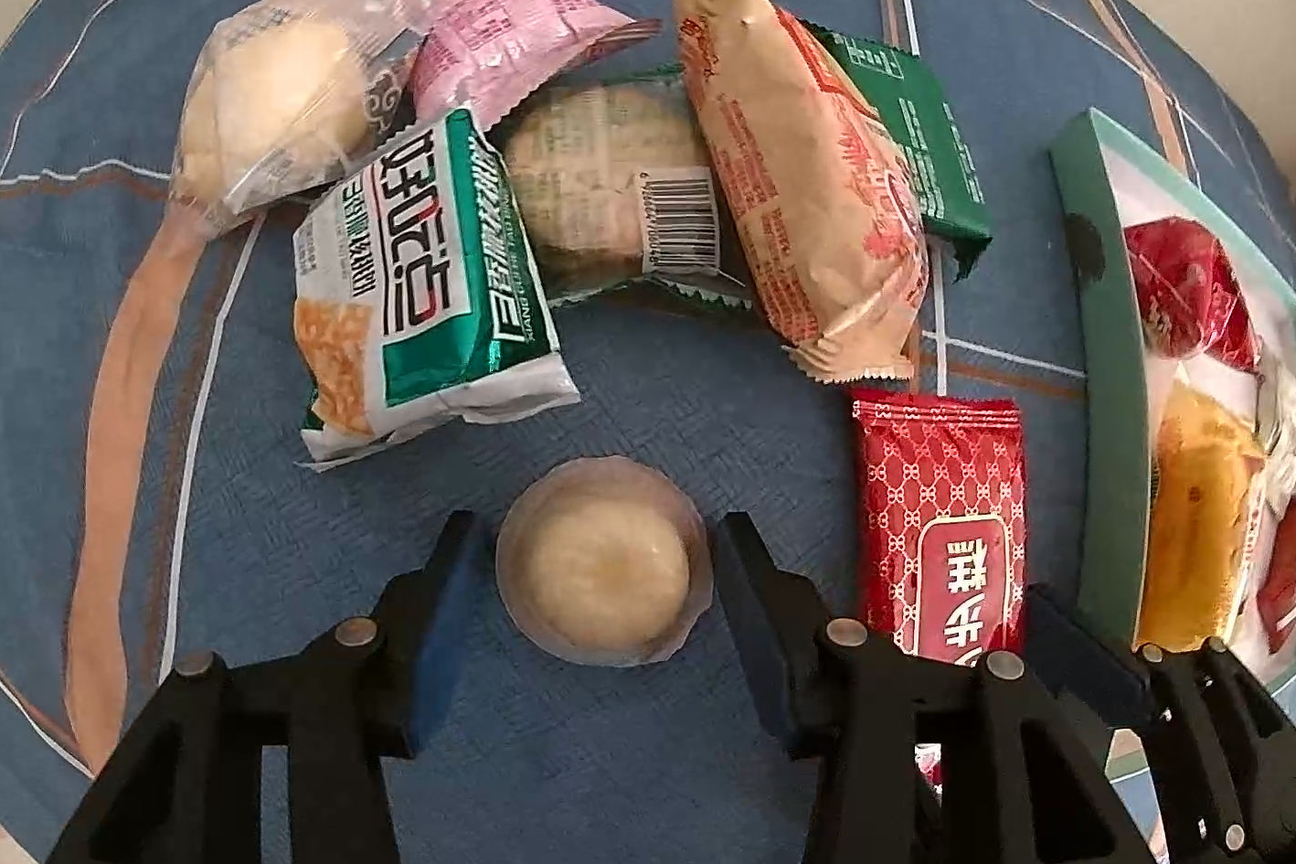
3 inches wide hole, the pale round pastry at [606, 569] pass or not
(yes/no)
yes
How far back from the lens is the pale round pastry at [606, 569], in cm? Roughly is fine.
9 centimetres
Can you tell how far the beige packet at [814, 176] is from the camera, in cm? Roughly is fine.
10 centimetres
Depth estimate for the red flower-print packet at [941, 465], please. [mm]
121 millimetres
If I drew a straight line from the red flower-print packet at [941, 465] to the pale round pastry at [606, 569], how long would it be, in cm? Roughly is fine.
9 centimetres
